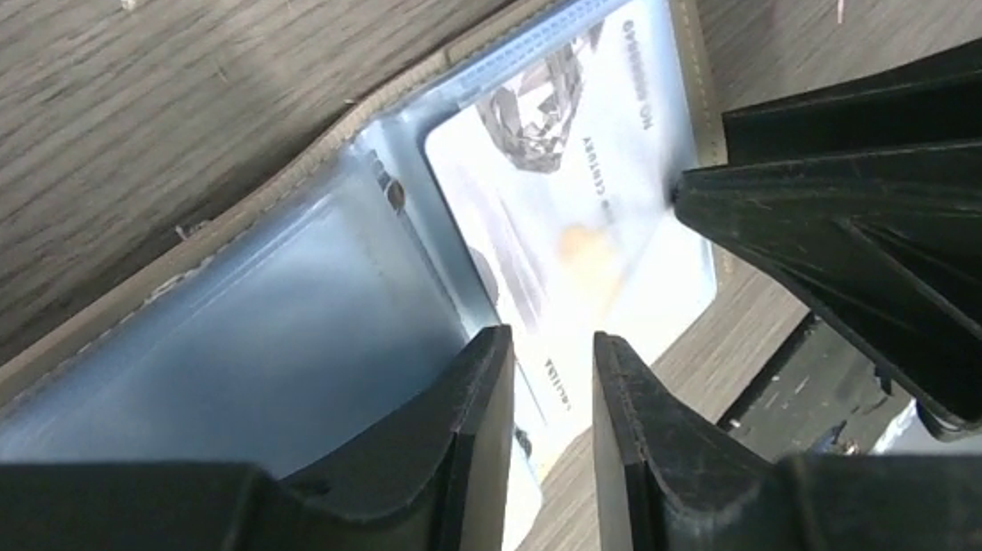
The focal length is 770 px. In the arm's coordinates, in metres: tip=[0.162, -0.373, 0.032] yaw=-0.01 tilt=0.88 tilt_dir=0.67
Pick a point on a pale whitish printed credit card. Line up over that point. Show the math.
Pale whitish printed credit card: at (559, 157)
Where the gripper would land: (505, 326)
Offset right in the image ≈ 0.015 m
Offset up in the image ≈ 0.033 m
Image right, in the arm's axes = (cos(yaw), sin(yaw)) = (cos(-0.01), sin(-0.01)) = (1.000, -0.010)
Image up, in the arm's axes = (-sin(yaw), cos(yaw)) = (0.010, 1.000)
Move = offset right × image right + offset up × image up = 0.015 × (1.000, -0.010) + 0.033 × (0.010, 1.000) = (0.015, 0.033) m
Target = tip + move = (0.162, -0.373) + (0.015, 0.033) = (0.177, -0.340) m
Distance to move = √(0.015² + 0.033²) = 0.036 m
Already lined up (within 0.02 m)? 0.036 ≥ 0.02, so no
